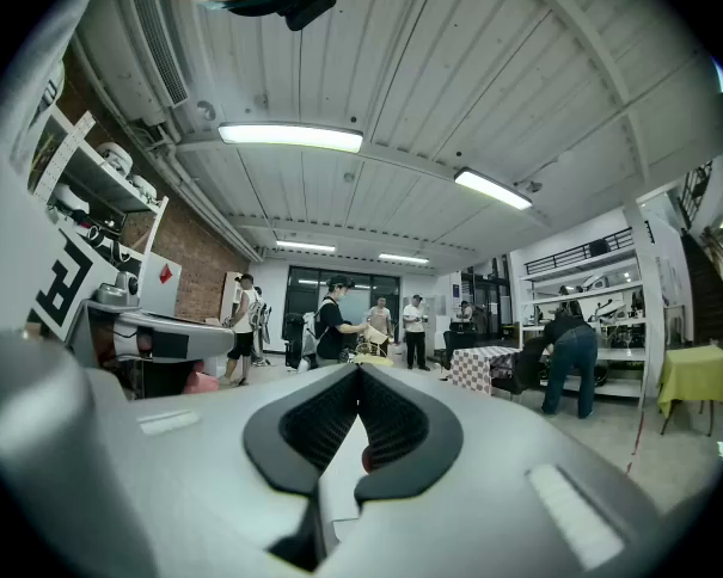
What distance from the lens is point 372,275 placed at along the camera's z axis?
5765 millimetres

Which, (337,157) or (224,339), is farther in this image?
(337,157)

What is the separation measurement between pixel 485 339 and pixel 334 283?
21.887 feet

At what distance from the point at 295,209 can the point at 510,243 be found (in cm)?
460.8

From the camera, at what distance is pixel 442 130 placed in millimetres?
1337

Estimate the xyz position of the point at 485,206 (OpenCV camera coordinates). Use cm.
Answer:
(202.4, -132.5, 241.3)

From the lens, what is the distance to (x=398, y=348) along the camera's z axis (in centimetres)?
520.2

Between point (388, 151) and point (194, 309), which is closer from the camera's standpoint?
point (388, 151)

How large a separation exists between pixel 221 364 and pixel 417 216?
4.50 metres

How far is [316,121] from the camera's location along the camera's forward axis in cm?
132.7

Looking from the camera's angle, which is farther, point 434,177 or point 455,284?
point 455,284

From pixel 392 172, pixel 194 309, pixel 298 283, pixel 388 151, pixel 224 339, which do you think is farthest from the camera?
pixel 298 283

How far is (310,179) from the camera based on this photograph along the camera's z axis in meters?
2.20

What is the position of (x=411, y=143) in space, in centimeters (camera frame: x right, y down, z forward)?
(54.2, -154.9, 156.0)

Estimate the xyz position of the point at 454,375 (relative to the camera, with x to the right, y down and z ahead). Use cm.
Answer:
(129.7, 122.6, 225.0)

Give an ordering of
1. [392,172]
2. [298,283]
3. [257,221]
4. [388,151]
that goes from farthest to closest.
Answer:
[298,283] > [257,221] > [392,172] > [388,151]

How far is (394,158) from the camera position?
1.60m

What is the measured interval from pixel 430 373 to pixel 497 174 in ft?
12.69

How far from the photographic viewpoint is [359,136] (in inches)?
46.54

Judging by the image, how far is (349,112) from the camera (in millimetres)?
1244

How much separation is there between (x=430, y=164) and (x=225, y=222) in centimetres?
333.9

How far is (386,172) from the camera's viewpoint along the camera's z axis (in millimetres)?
2033

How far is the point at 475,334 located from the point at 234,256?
214.46 inches
